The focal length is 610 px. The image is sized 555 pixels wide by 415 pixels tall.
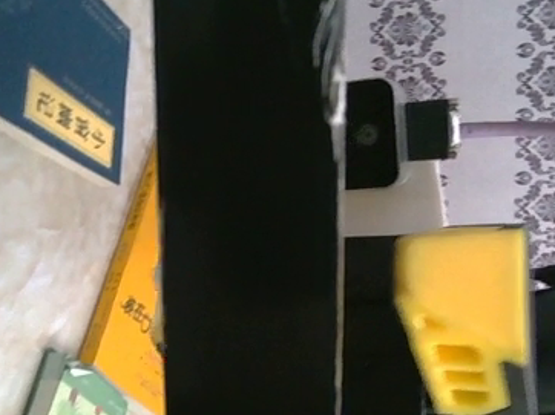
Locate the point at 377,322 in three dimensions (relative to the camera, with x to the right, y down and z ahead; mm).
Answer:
(35, 40, 209)

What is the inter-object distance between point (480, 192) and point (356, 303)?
0.423 meters

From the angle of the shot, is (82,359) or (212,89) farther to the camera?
(82,359)

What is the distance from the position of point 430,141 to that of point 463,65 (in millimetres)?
385

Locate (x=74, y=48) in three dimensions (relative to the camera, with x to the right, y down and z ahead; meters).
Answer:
(-0.131, -0.103, 0.390)

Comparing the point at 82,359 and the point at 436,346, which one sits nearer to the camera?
the point at 436,346

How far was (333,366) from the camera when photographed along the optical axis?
0.158 ft

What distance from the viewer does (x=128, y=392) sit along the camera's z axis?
43.0 cm

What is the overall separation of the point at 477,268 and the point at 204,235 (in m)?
0.108

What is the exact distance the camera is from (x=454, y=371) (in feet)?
0.499

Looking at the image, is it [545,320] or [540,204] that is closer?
[545,320]

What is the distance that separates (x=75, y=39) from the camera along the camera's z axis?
0.393 m

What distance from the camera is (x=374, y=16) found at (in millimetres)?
587

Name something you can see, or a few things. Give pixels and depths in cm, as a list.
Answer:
- blue book (13, 28): 33.3 cm

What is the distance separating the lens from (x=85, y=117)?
1.299ft

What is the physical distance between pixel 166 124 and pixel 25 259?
335 millimetres

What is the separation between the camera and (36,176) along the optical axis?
36.2cm

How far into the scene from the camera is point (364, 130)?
0.230m
